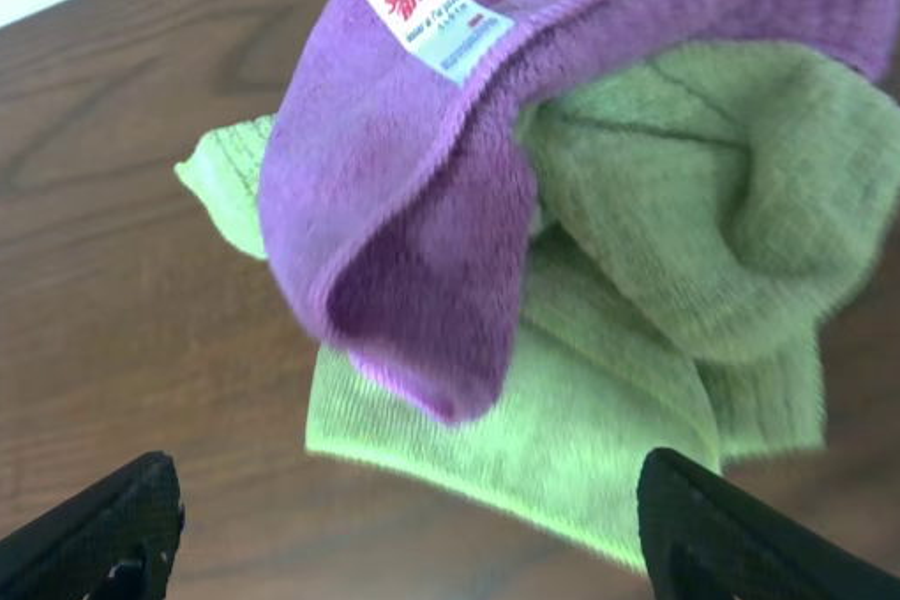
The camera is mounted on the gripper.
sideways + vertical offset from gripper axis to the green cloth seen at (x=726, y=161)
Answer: Right by 94 mm, then up by 35 mm
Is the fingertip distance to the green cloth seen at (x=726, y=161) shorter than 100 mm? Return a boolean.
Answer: False
